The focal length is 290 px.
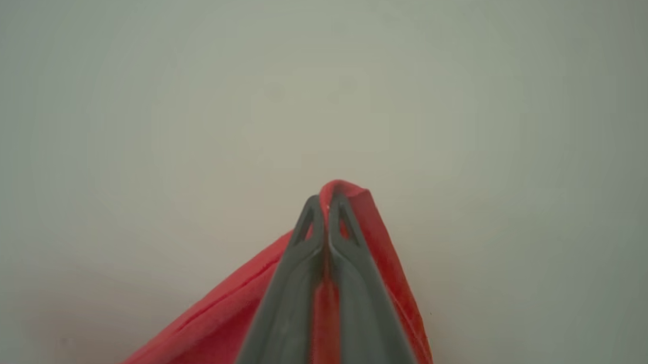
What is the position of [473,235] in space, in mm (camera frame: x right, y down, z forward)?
(110, 39, 202)

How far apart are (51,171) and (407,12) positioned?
1.336 ft

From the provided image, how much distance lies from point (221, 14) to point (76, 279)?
333 mm

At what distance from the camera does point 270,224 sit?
0.763 feet

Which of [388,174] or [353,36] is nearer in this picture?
[388,174]

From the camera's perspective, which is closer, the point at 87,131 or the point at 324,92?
the point at 324,92

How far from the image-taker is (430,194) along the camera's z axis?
7.93 inches

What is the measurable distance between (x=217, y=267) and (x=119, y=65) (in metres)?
0.224

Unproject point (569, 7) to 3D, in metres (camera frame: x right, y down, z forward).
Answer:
(0.189, -0.135, 0.209)

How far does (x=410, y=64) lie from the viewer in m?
0.241

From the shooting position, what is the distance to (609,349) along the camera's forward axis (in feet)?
0.663

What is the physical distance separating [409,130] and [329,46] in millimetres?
104

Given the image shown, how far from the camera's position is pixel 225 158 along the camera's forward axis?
0.260m

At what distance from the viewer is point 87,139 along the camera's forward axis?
30.9cm

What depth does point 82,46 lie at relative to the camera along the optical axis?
0.981 ft

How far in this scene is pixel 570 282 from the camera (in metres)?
0.197
